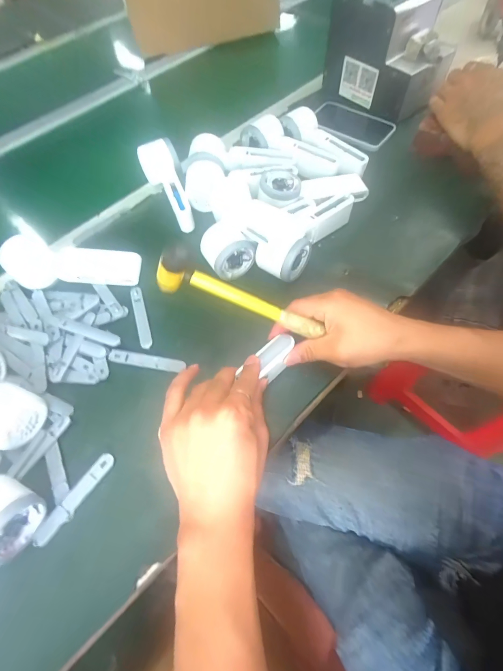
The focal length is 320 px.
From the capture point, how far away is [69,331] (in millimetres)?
395

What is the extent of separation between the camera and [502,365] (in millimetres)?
315

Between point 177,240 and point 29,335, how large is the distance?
23.1cm

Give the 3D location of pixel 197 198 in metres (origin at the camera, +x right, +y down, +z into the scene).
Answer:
(-0.080, -0.203, 0.480)

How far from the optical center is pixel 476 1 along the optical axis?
856 millimetres

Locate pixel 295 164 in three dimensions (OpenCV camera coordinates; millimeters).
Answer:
(67, -261, 496)

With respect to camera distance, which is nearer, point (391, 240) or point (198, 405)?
point (198, 405)

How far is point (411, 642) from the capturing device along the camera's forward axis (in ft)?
1.076

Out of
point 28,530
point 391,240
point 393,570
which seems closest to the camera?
point 28,530

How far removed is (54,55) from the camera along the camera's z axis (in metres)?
0.849

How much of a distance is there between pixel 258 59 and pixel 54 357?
881 mm

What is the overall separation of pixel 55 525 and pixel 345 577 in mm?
318

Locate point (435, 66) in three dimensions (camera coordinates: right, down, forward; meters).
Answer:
(0.305, -0.446, 0.538)

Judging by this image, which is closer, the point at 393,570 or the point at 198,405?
the point at 198,405

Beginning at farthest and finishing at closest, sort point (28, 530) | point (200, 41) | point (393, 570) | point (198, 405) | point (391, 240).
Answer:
point (200, 41), point (391, 240), point (393, 570), point (28, 530), point (198, 405)

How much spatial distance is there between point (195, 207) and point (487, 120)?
1.372 ft

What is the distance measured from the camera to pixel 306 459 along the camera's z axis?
1.365 ft

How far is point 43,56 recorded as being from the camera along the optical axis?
2.753 ft

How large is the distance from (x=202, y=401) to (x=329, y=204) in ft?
1.063

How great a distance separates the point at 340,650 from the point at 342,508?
143mm

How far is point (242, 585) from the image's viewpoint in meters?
0.223

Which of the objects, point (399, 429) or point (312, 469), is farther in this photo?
point (399, 429)

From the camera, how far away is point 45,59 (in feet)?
2.770
